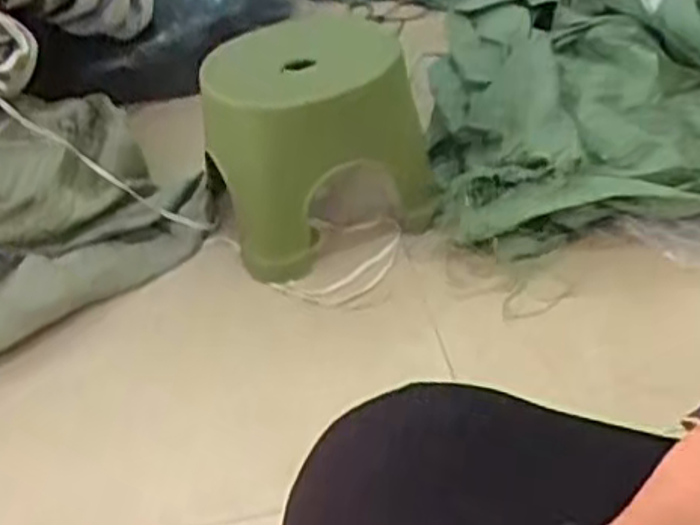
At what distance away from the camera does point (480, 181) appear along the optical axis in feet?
3.676

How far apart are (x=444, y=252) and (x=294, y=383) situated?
0.246 metres

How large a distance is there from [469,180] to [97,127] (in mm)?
590

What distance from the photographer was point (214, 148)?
3.812 feet

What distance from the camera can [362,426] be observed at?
0.403m

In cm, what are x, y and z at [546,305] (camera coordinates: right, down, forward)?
(22.9, 5.0, 105.1)

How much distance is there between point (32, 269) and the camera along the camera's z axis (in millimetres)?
1126

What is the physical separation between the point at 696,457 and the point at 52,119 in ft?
4.107

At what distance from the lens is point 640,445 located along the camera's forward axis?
1.284ft

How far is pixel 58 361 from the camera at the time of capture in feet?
3.419

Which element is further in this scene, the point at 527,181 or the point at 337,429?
the point at 527,181

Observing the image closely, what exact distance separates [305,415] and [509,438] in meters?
0.623

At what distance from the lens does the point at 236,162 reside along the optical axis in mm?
1143

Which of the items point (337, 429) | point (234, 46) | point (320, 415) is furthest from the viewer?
point (234, 46)

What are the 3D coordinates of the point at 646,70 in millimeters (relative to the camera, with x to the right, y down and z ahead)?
(379, -246, 1167)

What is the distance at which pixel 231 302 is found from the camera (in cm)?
109.6

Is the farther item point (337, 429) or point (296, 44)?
point (296, 44)

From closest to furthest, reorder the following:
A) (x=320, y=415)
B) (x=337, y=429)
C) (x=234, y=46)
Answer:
(x=337, y=429)
(x=320, y=415)
(x=234, y=46)

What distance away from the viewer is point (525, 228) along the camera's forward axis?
3.564ft

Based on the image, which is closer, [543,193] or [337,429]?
[337,429]

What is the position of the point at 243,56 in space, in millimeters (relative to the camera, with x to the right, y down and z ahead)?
(-135, -261, 1147)

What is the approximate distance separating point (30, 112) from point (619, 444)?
1.244 metres

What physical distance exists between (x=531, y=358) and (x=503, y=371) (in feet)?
0.115
